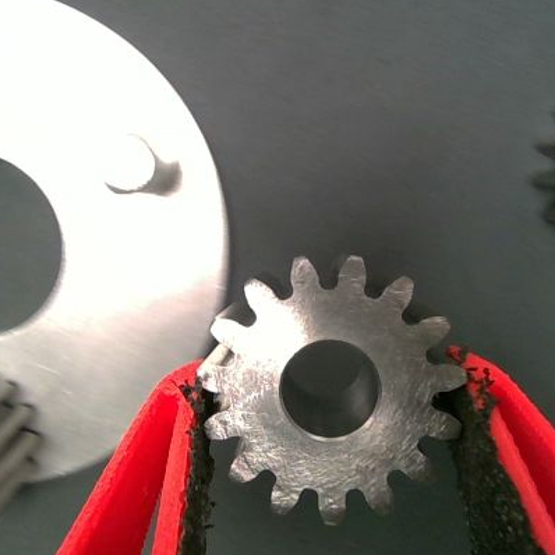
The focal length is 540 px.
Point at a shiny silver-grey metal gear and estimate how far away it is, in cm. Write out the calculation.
Location: (251, 357)
Endpoints: (253, 478), (412, 290)
Span in the image = √((412 - 253)² + (478 - 290)²) = 246 px
True span ≈ 3.7 cm
Distance from the camera = focal length · true span / span in the image = 540 · 3.7 / 246 = 8.1 cm
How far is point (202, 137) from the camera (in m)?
0.15
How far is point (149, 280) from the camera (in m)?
0.15
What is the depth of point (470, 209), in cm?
15.3
